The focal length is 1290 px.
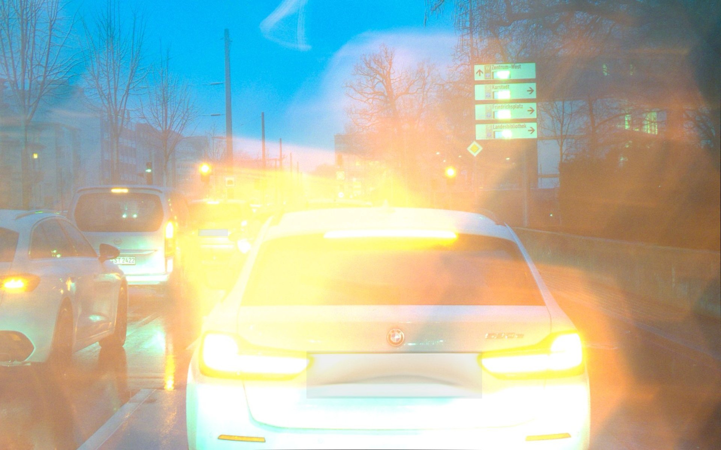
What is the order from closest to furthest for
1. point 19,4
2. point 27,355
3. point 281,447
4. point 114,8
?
point 281,447
point 27,355
point 19,4
point 114,8

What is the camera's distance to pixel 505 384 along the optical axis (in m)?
5.16

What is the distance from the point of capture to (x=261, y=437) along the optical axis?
5.14m

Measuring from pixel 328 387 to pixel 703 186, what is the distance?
1633cm

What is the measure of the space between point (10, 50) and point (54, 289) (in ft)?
49.8

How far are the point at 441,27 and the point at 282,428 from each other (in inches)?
1273

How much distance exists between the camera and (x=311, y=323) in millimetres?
5186

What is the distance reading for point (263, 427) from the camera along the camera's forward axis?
5.13 m

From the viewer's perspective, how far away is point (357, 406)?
5.15 metres

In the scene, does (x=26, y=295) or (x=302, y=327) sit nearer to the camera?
(x=302, y=327)

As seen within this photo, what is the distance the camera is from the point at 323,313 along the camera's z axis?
5.20 m

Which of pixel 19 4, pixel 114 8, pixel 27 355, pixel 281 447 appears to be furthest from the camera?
pixel 114 8

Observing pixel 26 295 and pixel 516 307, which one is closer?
pixel 516 307

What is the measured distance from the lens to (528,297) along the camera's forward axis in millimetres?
5189

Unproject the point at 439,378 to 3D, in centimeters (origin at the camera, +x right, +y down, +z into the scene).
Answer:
(33, 63, 519)

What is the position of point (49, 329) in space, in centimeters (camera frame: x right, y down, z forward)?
(-236, 83, 983)

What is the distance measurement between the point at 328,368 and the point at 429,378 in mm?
410

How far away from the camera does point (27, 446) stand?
32.0 ft

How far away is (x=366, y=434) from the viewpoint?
514 cm

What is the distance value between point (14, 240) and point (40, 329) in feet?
2.32

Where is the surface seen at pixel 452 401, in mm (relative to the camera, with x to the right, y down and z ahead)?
(381, 727, 5189)

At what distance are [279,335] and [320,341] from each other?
0.55 ft

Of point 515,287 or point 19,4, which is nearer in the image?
point 515,287
